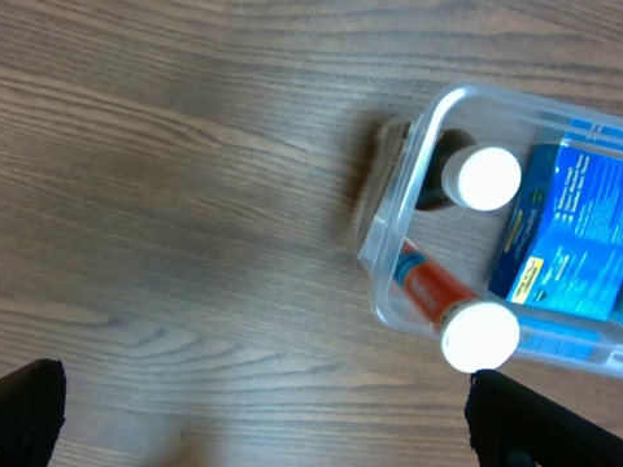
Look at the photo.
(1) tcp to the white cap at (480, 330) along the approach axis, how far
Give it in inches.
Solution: 3.0 inches
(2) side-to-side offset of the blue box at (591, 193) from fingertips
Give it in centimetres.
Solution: right by 21.9 centimetres
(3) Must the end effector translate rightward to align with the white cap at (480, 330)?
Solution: yes
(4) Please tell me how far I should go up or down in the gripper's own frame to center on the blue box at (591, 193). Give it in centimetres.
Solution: down by 2.6 centimetres
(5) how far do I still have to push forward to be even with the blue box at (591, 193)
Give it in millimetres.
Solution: 193 millimetres
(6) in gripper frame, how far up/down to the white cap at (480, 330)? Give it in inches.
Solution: down by 1.8 inches
